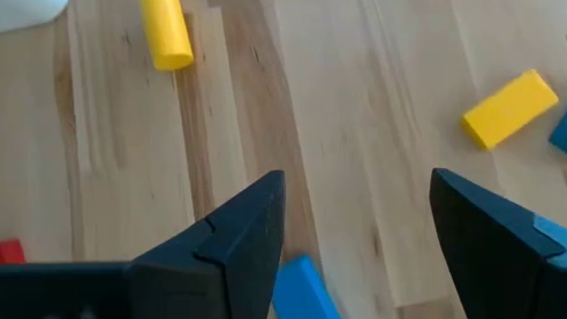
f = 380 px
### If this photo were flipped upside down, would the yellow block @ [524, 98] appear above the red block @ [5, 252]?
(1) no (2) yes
1

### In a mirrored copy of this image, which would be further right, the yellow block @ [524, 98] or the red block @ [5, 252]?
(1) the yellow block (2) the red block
2

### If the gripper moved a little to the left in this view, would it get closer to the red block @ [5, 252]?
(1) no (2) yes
2

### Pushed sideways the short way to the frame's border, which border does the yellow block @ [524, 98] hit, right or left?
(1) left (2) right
2

